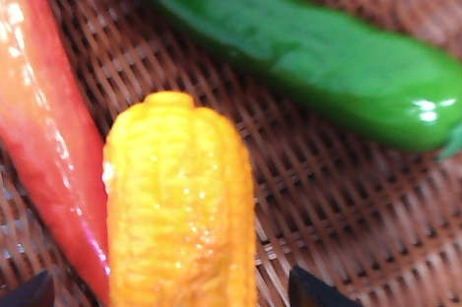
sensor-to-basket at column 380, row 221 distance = 158 mm
